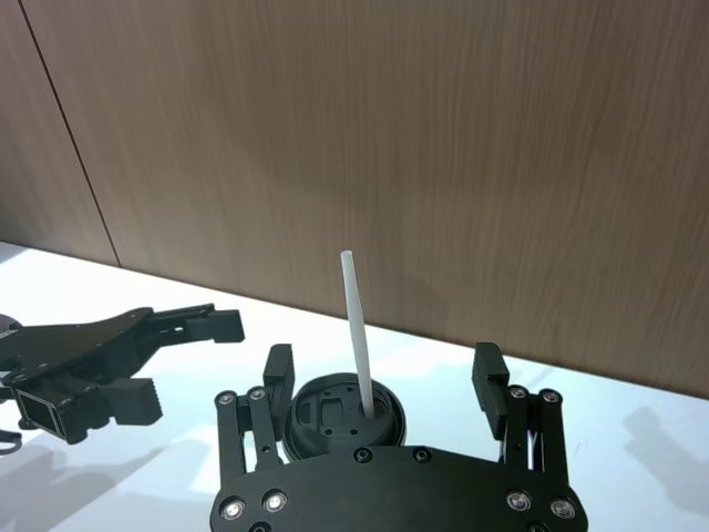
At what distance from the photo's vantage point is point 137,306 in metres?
0.62

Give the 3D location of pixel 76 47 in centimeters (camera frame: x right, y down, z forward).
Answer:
(-33.0, -25.8, 50.8)

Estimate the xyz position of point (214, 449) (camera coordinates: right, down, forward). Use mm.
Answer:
(-136, 175, 413)

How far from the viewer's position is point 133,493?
37.7cm

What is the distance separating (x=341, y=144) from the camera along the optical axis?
44.6cm

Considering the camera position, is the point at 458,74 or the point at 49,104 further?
the point at 49,104

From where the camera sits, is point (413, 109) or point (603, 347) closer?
point (413, 109)

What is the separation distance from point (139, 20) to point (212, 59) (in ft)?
0.31

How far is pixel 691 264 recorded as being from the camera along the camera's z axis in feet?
1.24

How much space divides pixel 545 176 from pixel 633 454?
0.26m

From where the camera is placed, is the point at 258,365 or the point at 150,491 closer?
the point at 150,491

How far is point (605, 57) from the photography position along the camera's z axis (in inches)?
12.77

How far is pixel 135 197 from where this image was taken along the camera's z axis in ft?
2.00

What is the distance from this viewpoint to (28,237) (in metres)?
0.78

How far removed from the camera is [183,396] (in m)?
0.47

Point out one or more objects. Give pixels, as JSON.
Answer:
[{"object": "straw", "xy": [358, 326]}]

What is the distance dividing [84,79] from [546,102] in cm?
53.0

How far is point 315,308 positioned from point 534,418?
45.9 centimetres
